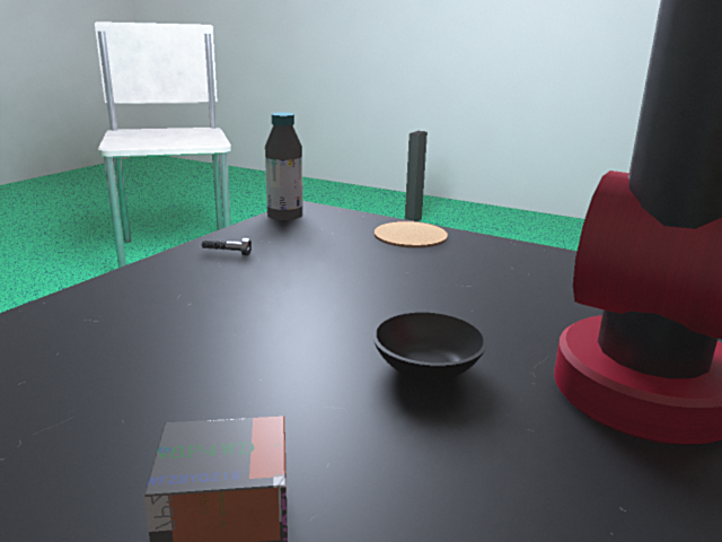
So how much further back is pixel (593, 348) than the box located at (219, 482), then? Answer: 153 mm
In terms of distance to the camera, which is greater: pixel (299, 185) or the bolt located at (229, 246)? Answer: pixel (299, 185)
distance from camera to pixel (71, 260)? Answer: 2322 mm
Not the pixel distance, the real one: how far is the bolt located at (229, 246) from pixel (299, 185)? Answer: 168 mm
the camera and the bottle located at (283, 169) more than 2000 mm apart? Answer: nope
